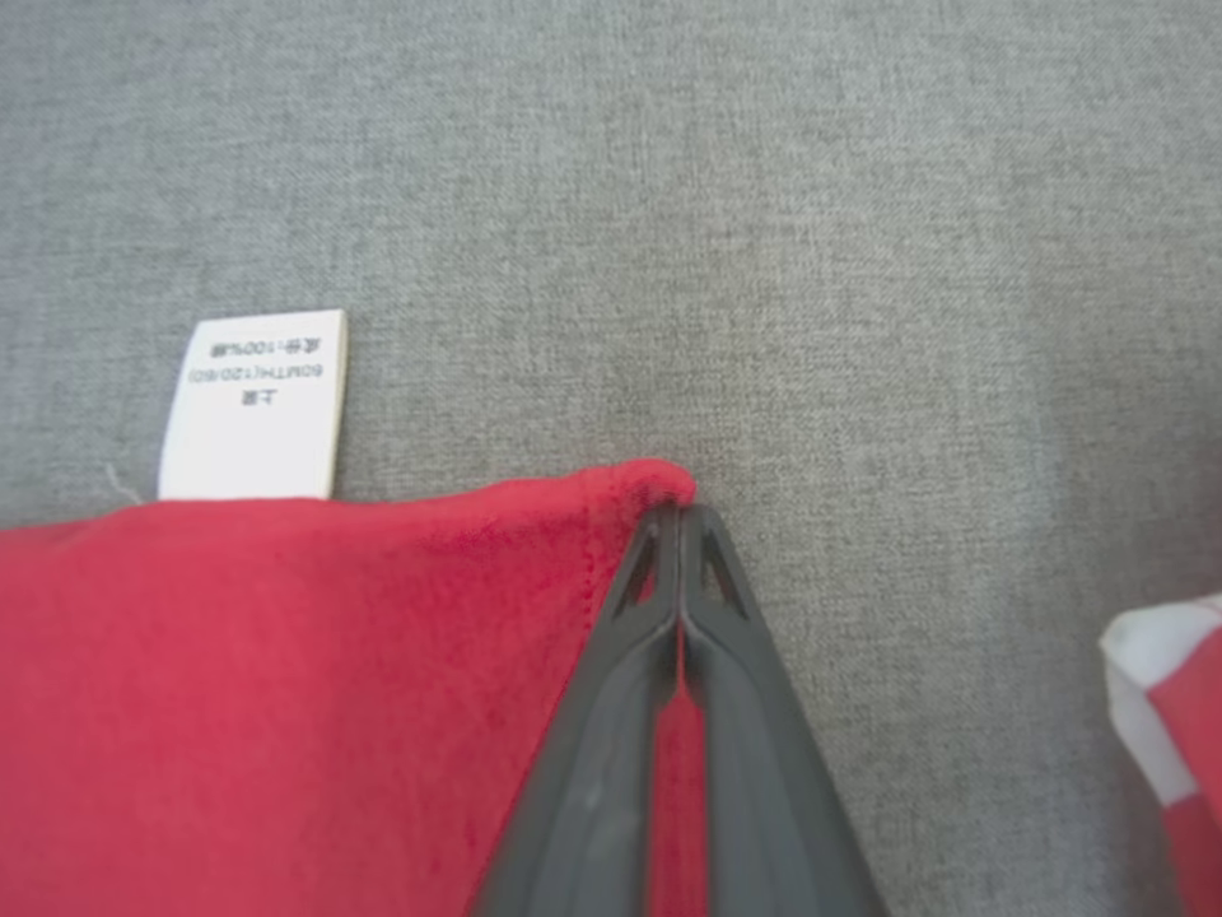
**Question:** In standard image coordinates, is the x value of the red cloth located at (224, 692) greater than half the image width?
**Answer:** no

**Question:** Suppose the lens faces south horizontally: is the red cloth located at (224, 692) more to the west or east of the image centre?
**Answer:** east

